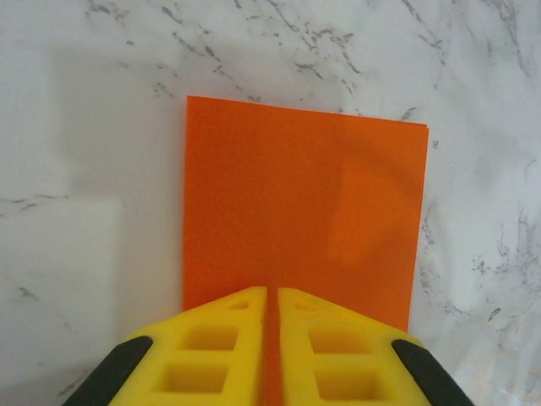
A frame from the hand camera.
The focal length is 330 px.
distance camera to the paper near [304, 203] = 9 cm
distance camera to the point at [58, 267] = 6 cm
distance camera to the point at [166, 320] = 7 cm
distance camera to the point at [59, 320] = 7 cm
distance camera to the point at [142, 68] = 7 cm
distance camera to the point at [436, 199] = 14 cm
